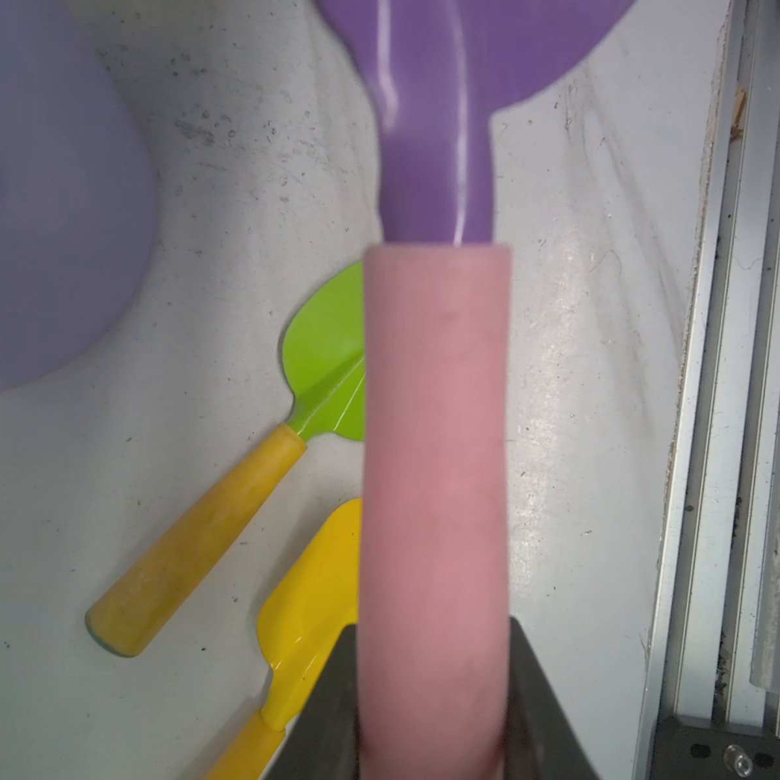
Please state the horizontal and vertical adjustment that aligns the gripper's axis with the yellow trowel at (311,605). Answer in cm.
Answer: 4.2 left, then 8.5 down
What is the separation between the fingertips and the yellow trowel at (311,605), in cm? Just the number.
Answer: 12.1
